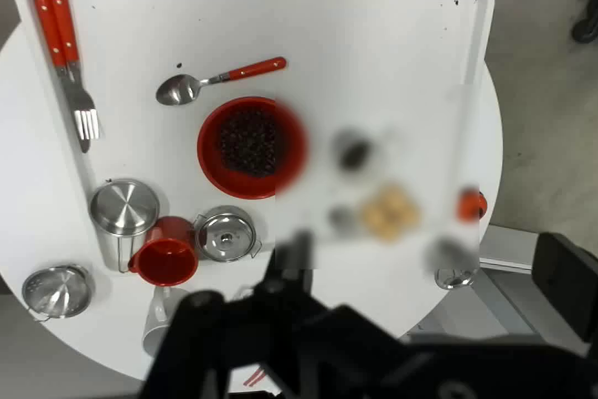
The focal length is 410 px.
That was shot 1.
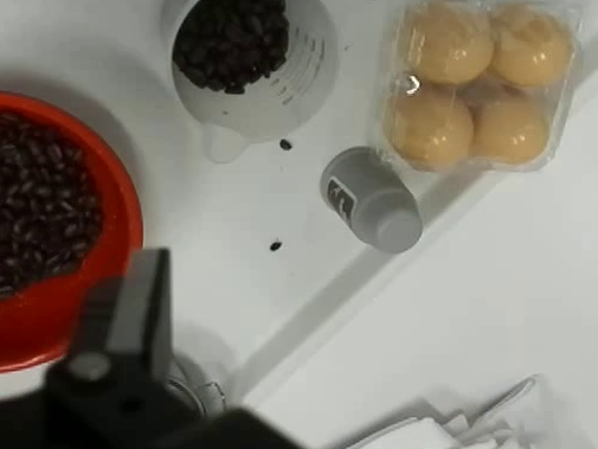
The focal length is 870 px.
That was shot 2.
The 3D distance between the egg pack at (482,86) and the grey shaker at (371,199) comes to 4 in.
